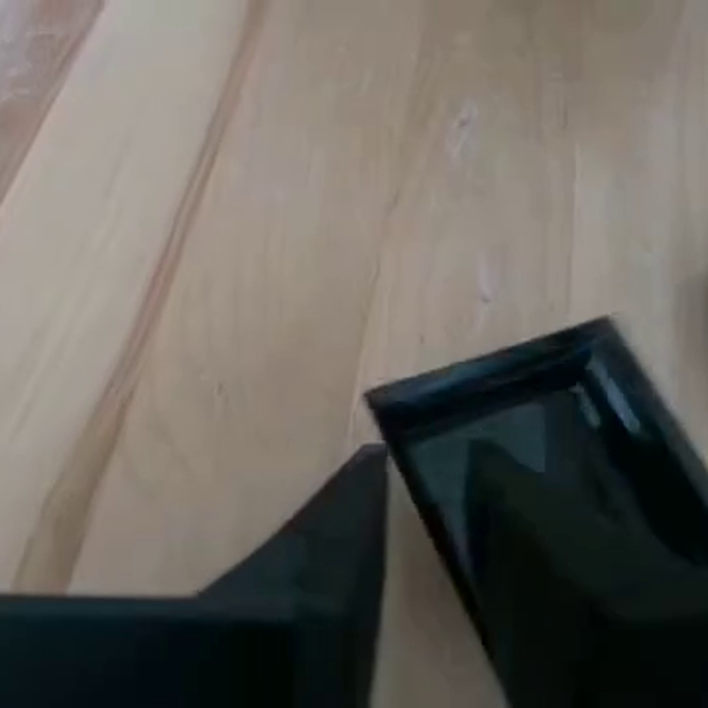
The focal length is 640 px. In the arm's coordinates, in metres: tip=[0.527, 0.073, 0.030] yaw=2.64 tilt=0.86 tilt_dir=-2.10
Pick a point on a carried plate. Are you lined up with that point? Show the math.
Carried plate: at (573, 453)
Where the gripper would land if lowered vertically: (414, 483)
Error right in the image: about 0.031 m
Error up in the image: about 0.008 m
Image right, in the arm's axes = (cos(yaw), sin(yaw)) = (cos(2.64), sin(2.64)) = (-0.877, 0.481)
Image up, in the arm's axes = (-sin(yaw), cos(yaw)) = (-0.481, -0.877)
Move = error right * image right + error up * image up = 0.031 * (-0.877, 0.481) + 0.008 * (-0.481, -0.877) = (-0.031, 0.008) m
Target = tip + move = (0.527, 0.073) + (-0.031, 0.008) = (0.496, 0.081) m
Distance to move = sqrt((-0.031)^2 + 0.008^2) = 0.032 m
Lined up (within 0.02 m)? 0.032 >= 0.02, so no
